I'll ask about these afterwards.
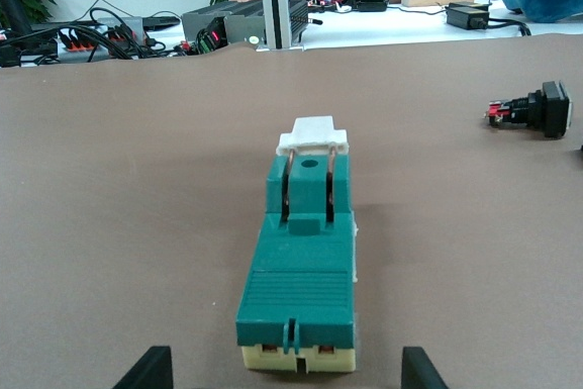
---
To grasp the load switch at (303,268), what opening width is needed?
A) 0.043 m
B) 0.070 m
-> A
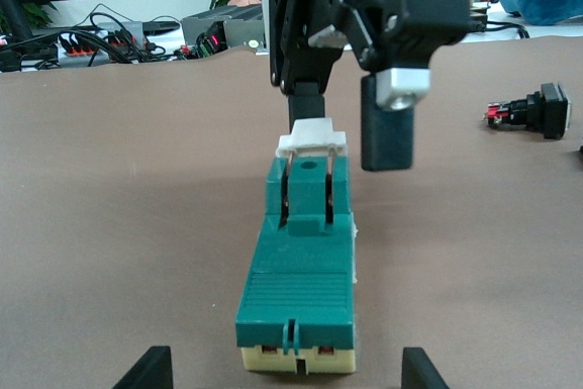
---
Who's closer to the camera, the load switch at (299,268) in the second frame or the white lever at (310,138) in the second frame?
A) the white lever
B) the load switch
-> B
